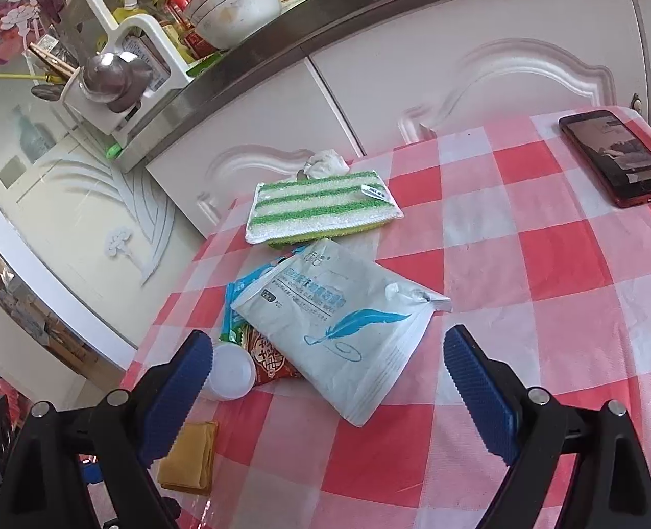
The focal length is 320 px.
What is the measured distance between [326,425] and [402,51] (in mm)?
354

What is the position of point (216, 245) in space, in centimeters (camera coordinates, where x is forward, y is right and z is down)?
(43.5, -15.8, -2.7)

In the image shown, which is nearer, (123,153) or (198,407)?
(198,407)

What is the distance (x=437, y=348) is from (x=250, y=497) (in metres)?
0.152

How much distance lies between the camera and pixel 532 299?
15.3cm

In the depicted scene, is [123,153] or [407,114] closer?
[407,114]

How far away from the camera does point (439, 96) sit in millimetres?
303

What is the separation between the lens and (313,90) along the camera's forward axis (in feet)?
1.119

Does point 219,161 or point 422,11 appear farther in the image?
point 219,161

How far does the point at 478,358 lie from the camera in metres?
0.089

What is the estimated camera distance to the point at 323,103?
0.351 m

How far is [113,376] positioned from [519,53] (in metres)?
2.295

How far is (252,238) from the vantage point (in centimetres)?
25.1

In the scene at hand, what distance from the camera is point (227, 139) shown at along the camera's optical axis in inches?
17.00

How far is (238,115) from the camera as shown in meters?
0.394

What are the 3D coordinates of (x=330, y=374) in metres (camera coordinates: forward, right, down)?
(0.161, 0.002, 0.059)

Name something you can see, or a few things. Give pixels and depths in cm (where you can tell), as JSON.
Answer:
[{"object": "red wrapper", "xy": [271, 357], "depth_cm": 20.9}, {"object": "pale pouch", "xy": [337, 316], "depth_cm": 19.0}, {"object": "green-striped pack", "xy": [322, 207], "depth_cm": 26.5}, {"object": "dark phone", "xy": [618, 158]}, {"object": "dish rack", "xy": [128, 51], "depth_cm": 33.7}]

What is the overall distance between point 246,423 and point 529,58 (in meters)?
0.436
